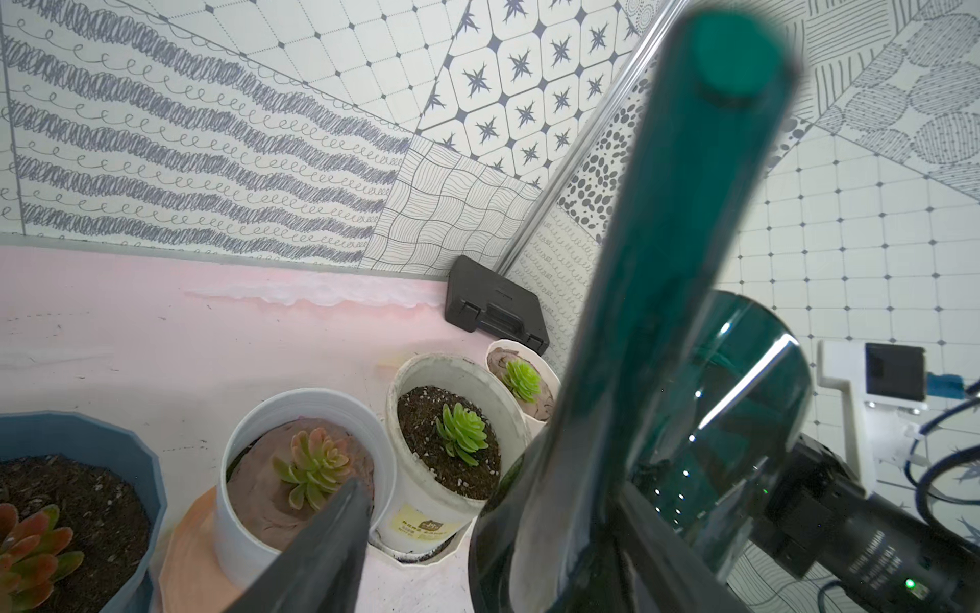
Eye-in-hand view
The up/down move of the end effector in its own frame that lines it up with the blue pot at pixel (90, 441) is 3.3 inches down.
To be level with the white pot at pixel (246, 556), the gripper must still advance 2.6 inches.
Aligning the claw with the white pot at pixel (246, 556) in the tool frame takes 6.1 inches to the left and 6.0 inches down.
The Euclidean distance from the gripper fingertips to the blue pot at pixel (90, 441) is 10.8 inches.
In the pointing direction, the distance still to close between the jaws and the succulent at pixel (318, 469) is 4.7 inches.
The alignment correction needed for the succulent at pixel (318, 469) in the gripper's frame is 5.1 inches to the left and 5.6 inches down.
